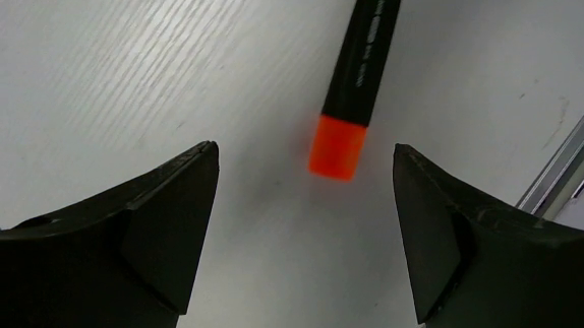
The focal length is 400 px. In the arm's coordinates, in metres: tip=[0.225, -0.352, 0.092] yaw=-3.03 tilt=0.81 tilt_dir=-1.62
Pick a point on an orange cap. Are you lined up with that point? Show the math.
Orange cap: at (338, 144)
Spot straight below the gripper: (287, 125)
Error right in the image ≈ 0.026 m
Error up in the image ≈ -0.009 m
Image right, in the arm's axes = (cos(yaw), sin(yaw)) = (cos(-3.03), sin(-3.03)) = (-0.994, -0.111)
Image up, in the arm's axes = (-sin(yaw), cos(yaw)) = (0.111, -0.994)
Move = error right × image right + error up × image up = 0.026 × (-0.994, -0.111) + (-0.009) × (0.111, -0.994) = (-0.027, 0.006) m
New position = tip + move = (0.225, -0.352) + (-0.027, 0.006) = (0.198, -0.346) m
Length of the move = √((-0.027)² + 0.006²) = 0.028 m
Lined up (within 0.02 m)? 0.028 ≥ 0.02, so no
